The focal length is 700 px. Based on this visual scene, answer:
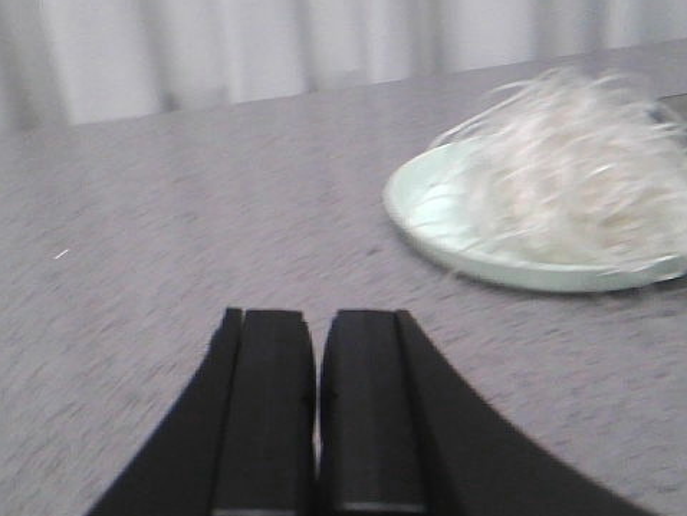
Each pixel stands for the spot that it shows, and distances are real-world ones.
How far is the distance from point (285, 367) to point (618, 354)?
0.24 m

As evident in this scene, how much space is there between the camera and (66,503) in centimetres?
26.4

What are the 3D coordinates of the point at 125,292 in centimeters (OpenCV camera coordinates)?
(-12.1, 1.9, 39.2)

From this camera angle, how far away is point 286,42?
692 mm

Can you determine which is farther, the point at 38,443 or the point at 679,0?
the point at 679,0

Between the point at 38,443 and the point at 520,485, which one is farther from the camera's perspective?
the point at 38,443

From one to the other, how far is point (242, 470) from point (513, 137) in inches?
12.33

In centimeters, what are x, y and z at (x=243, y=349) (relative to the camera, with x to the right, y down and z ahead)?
(-1.4, 1.3, 10.1)

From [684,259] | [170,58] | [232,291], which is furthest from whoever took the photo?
[170,58]

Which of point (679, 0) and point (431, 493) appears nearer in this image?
point (431, 493)

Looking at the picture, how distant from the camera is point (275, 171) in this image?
1.738 ft

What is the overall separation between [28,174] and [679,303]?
49.1 cm

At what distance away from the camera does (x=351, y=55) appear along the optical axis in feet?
2.40

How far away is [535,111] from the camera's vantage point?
1.201 feet

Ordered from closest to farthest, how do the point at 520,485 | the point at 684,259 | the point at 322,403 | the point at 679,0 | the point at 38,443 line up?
the point at 520,485, the point at 322,403, the point at 38,443, the point at 684,259, the point at 679,0

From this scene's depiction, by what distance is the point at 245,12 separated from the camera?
664 millimetres

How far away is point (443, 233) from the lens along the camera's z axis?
41.0 centimetres

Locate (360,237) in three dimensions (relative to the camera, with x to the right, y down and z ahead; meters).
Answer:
(0.010, -0.012, 0.421)

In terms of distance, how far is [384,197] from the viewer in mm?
469

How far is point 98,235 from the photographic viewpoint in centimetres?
46.1

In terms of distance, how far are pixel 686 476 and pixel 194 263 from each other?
26.8cm

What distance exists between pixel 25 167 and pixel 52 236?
16.3 centimetres

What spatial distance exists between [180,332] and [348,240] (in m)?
0.12
